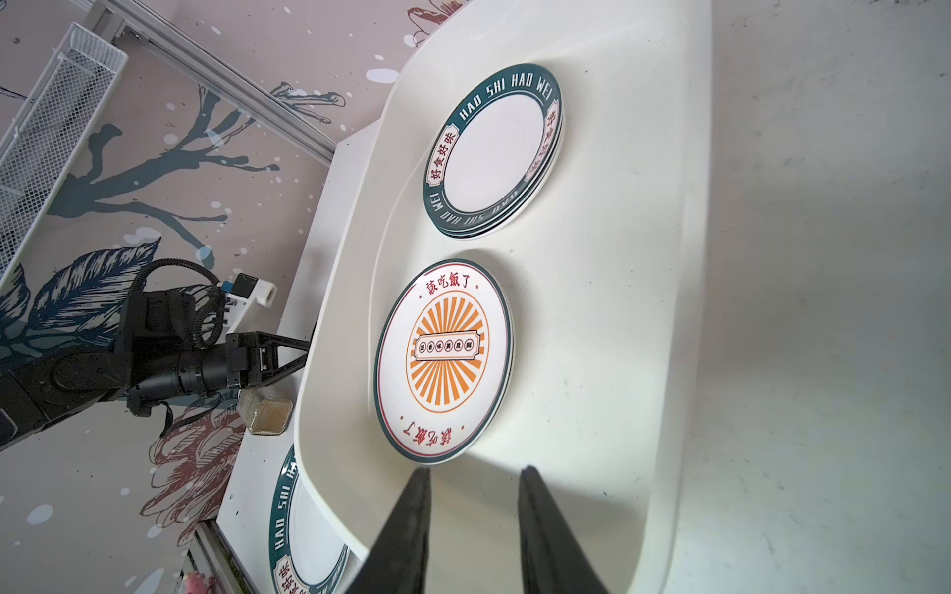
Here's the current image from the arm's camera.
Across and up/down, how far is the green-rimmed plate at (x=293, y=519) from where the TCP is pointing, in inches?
left by 9, then down by 13
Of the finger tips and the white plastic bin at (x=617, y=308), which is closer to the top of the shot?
the white plastic bin at (x=617, y=308)
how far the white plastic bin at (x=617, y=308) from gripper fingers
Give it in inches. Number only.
7
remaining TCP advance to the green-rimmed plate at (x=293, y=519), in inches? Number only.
7
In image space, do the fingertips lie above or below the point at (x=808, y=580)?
above
